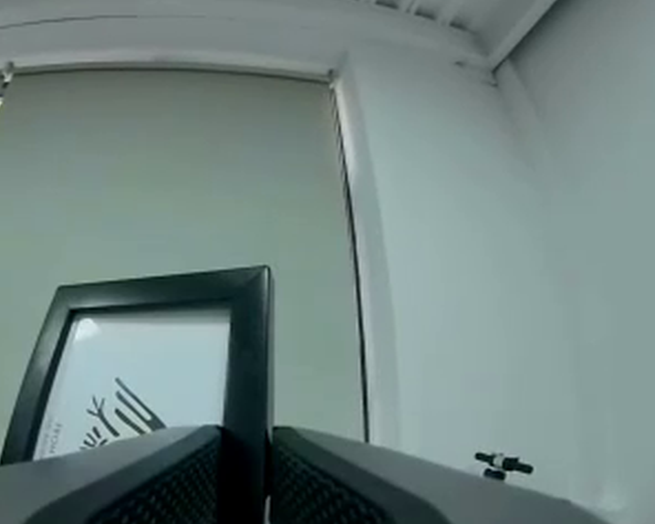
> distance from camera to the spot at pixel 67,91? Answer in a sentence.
The picture puts the spot at pixel 67,91 at a depth of 117.0 cm.
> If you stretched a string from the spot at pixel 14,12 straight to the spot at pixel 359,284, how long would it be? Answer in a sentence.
As the crow flies, the spot at pixel 14,12 to the spot at pixel 359,284 is 205.3 cm.
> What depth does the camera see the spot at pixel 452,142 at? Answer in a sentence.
The spot at pixel 452,142 is at a depth of 154.4 cm.
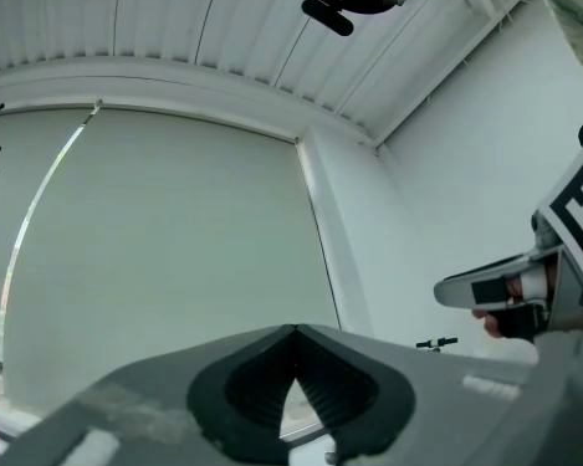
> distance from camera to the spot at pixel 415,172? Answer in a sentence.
The picture puts the spot at pixel 415,172 at a depth of 161.2 cm.
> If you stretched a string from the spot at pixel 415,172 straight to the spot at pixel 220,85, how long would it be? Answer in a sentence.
As the crow flies, the spot at pixel 415,172 to the spot at pixel 220,85 is 190.3 cm.
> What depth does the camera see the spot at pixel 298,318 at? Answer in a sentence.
The spot at pixel 298,318 is at a depth of 91.0 cm.
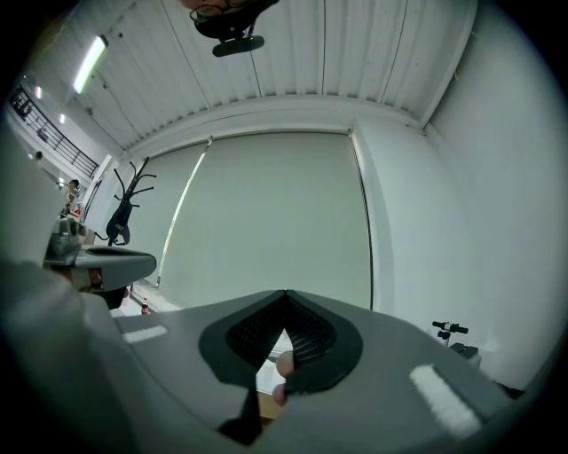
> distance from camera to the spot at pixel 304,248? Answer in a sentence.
The picture puts the spot at pixel 304,248 at a depth of 89.1 cm.
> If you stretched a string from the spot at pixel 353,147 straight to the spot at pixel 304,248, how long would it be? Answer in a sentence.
As the crow flies, the spot at pixel 353,147 to the spot at pixel 304,248 is 114.4 cm.
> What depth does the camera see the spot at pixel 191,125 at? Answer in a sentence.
The spot at pixel 191,125 is at a depth of 132.5 cm.
